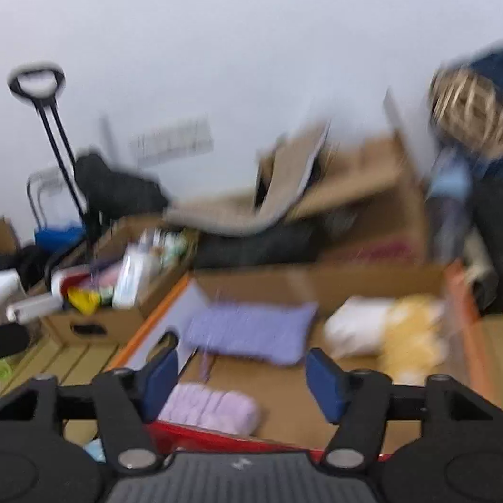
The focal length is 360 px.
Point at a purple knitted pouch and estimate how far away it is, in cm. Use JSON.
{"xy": [266, 332], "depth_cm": 38.6}
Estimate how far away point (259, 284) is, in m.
0.432
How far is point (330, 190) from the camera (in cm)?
48.6
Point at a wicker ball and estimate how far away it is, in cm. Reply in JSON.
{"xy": [470, 111], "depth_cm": 55.8}
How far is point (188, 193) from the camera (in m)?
1.003
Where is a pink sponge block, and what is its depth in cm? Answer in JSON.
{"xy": [192, 403], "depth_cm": 29.6}
